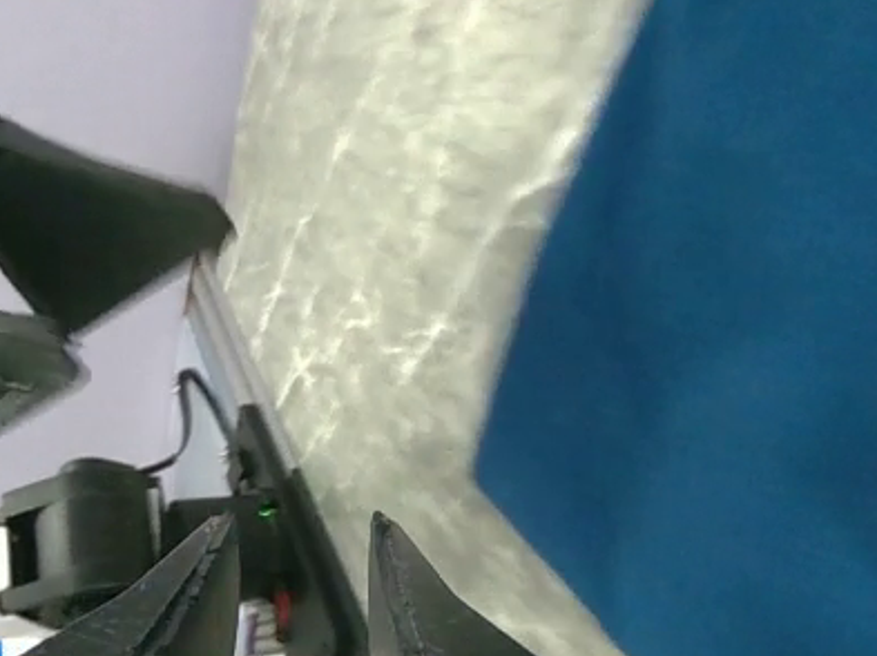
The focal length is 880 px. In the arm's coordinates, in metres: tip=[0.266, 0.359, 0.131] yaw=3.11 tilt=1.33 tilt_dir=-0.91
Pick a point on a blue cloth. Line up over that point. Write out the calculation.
Blue cloth: pixel (757, 429)
Spot straight below the gripper: (740, 515)
Offset right in the picture ≈ 0.003 m
Offset up in the picture ≈ 0.018 m
Picture right, in the arm's axes = (cos(yaw), sin(yaw)) = (cos(3.11), sin(3.11)) = (-1.000, 0.032)
Picture up, in the arm's axes = (-sin(yaw), cos(yaw)) = (-0.032, -1.000)
Move = offset right × picture right + offset up × picture up = 0.003 × (-1.000, 0.032) + 0.018 × (-0.032, -1.000) = (-0.004, -0.018) m
New position = tip + move = (0.266, 0.359) + (-0.004, -0.018) = (0.262, 0.341) m
Distance to move = √((-0.004)² + (-0.018)²) = 0.018 m
Already lined up (within 0.02 m)? 0.018 < 0.02, so yes
